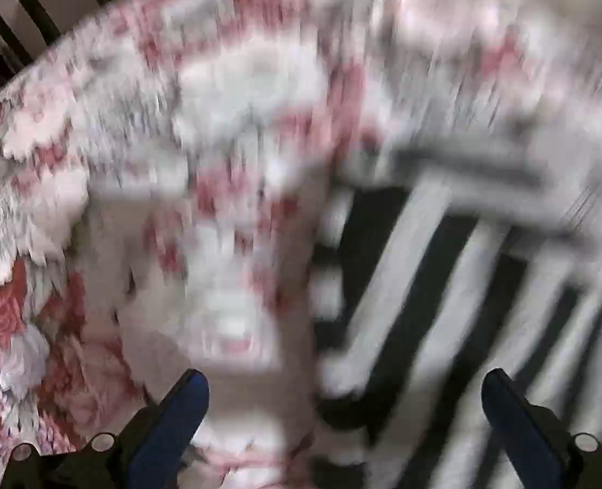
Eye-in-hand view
Q: Quick one: depth of the spot at (584, 455)? No need to be exact.
A: ~45 mm
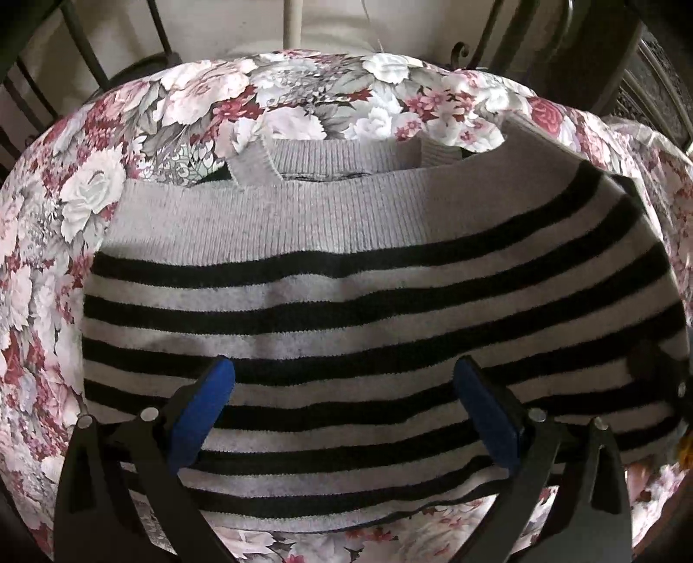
Q: Quick one: depth of the spot at (312, 406)? No need to be exact.
A: ~129 mm
